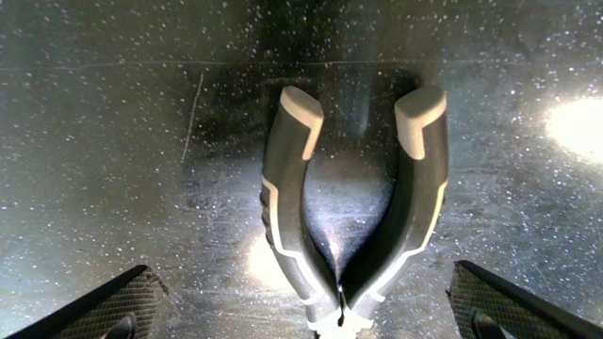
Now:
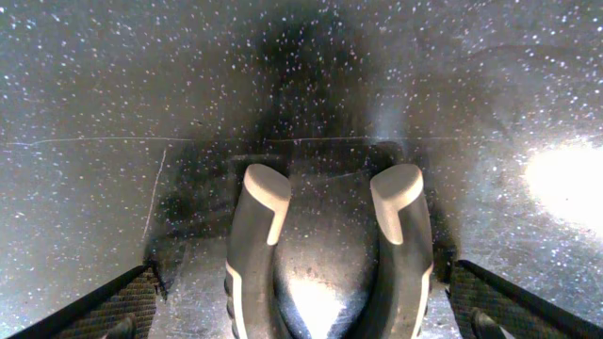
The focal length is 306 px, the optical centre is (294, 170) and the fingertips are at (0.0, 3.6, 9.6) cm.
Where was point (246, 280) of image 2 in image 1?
[282, 192]
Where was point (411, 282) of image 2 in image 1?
[428, 194]
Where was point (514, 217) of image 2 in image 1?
[525, 140]
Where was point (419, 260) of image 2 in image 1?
[437, 174]
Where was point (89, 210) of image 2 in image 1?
[132, 133]
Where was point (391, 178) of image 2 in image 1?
[416, 98]
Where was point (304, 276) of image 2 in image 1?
[328, 194]
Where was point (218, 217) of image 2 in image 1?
[251, 138]
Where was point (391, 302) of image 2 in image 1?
[408, 212]
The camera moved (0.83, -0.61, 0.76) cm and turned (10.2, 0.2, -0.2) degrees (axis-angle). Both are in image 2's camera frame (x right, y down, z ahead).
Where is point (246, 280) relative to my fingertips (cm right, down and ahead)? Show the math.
In image 1: (282, 192)
Lens distortion: small
Corrected for the turn = (282, 192) rotated by (-10.2, -0.2, 0.2) degrees = (280, 248)
Shift in x = 280 - 246 = 34 px
Pixels from centre = 280 - 294 = -14 px
Depth = (focal length × move right - pixels from centre × move ahead) / shift = (306 × 0.83 - (-14) × 0.76) / 34 = (253.98 - (-10.64)) / 34 = 264.62 / 34 = 7.8 cm
Right of the camera = (x - centre x) × depth / focal length = (246 - 294) × 7.8 / 306 = -1.2 cm
Down from the camera = (y - centre y) × depth / focal length = (280 - 170) × 7.8 / 306 = 2.8 cm
From the fingertips = (right, down, depth) - fingertips = (-1.2, 2.8, 7.8) - (0.0, 3.6, 9.6) = (-1.2, -0.8, -1.8) cm
Between the fingers? maybe
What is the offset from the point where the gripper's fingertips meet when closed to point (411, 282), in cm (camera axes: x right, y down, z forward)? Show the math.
In image 1: (428, 194)
Lens distortion: small
Corrected for the turn = (428, 194) rotated by (-10.2, -0.2, 0.2) degrees = (431, 251)
Shift in y = 251 - 282 = -31 px
Pixels from centre = 251 - 170 = 81 px
Depth = (focal length × move down - pixels from centre × move ahead) / shift = (306 × (-0.61) - 81 × 0.76) / (-31) = (-186.66 - 61.56) / (-31) = -248.22 / (-31) = 8.0 cm
Right of the camera = (x - centre x) × depth / focal length = (411 - 294) × 8.0 / 306 = 3.1 cm
Down from the camera = (y - centre y) × depth / focal length = (282 - 170) × 8.0 / 306 = 2.9 cm
From the fingertips = (right, down, depth) - fingertips = (3.1, 2.9, 8.0) - (0.0, 3.6, 9.6) = (3.1, -0.7, -1.6) cm
Between the fingers? maybe
